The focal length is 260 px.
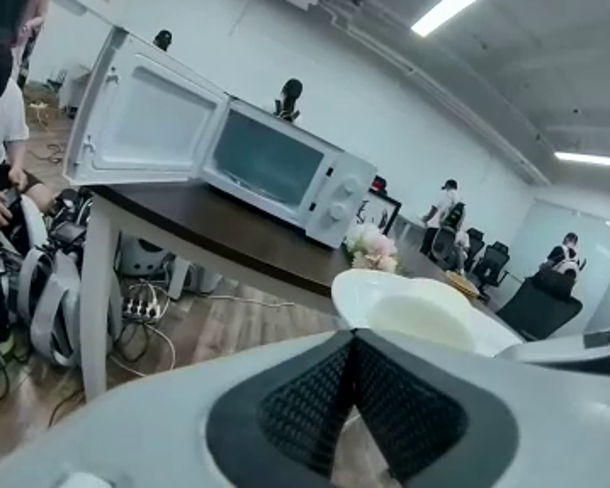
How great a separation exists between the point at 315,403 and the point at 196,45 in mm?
4421

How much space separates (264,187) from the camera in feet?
2.39

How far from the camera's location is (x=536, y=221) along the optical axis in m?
3.73

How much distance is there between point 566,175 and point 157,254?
6.19 metres

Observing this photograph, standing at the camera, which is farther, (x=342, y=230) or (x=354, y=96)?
(x=354, y=96)

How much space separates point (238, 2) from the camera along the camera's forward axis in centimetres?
282.3

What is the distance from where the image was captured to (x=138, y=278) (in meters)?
1.33

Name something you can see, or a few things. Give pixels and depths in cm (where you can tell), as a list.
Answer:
- microwave [279, 162]: 69.0 cm
- plate [413, 310]

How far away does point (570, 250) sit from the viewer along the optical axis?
2252mm

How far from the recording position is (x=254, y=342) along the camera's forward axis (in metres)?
1.39

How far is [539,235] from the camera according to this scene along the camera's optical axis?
3.59 meters

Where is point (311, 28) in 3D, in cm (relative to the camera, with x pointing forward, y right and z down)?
(298.8, -3.7, -311.0)

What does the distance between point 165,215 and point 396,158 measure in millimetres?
3831

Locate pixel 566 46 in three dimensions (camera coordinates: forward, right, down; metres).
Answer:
(1.504, 3.045, -2.316)

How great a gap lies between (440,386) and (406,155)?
4.16 meters

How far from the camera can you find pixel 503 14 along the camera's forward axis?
173.9cm

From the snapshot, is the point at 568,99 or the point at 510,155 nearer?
the point at 568,99

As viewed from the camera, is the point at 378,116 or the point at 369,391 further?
the point at 378,116
